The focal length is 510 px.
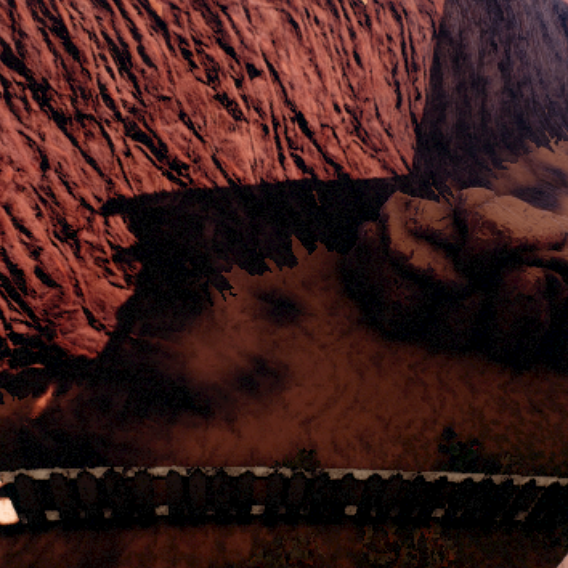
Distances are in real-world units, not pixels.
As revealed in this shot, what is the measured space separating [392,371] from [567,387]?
2850 mm

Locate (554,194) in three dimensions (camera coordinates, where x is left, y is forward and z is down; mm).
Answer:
(-7407, 12917, -2445)

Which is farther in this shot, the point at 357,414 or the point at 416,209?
the point at 416,209

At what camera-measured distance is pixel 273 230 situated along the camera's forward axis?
9542 mm

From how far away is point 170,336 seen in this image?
310 inches

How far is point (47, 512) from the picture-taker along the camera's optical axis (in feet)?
19.3

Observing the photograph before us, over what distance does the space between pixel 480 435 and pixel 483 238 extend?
9.50 ft

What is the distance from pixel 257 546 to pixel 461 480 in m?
2.28

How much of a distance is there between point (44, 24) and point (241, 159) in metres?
3.37

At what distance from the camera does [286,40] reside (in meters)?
9.41

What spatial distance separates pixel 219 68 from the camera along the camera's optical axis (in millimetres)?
8903

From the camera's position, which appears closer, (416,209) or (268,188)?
(416,209)

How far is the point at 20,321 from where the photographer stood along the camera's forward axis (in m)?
7.23

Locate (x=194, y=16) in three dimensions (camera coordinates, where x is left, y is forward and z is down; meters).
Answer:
(1.46, 8.79, -4.56)

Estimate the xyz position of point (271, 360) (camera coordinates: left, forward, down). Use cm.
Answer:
(12, 780, 110)

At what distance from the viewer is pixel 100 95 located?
25.9 feet

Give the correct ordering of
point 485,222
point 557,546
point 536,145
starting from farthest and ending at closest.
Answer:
point 536,145, point 485,222, point 557,546

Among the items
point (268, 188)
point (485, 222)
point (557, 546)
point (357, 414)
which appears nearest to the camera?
point (557, 546)

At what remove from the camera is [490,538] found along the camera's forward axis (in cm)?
586

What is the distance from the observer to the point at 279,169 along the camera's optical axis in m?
9.69

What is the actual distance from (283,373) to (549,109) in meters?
14.1

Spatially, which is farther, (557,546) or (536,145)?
(536,145)

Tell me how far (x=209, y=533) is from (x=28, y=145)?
5.42 meters
